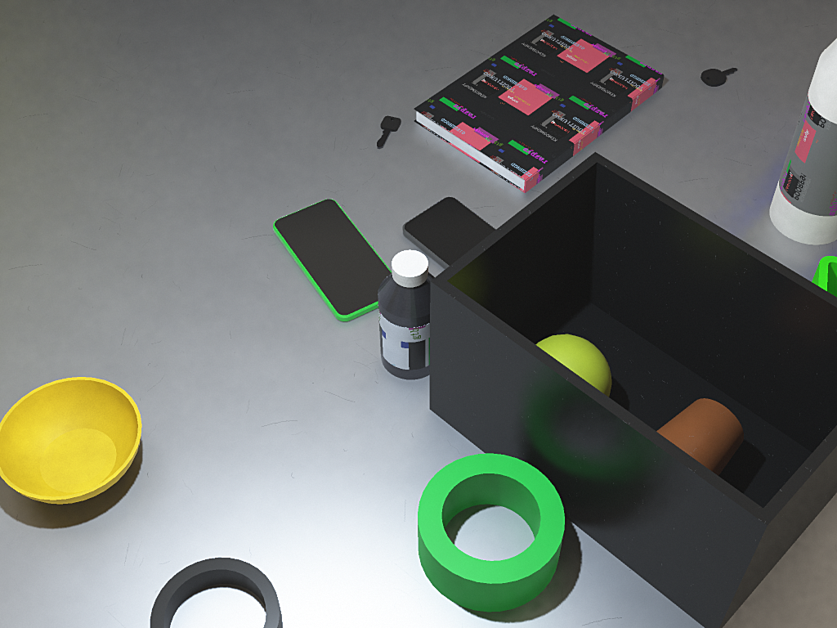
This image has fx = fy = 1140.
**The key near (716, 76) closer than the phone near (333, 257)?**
No.

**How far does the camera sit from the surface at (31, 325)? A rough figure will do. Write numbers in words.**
Three feet.

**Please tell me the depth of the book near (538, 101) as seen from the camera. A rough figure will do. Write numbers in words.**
Four feet.

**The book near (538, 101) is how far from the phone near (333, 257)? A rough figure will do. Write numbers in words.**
One foot.

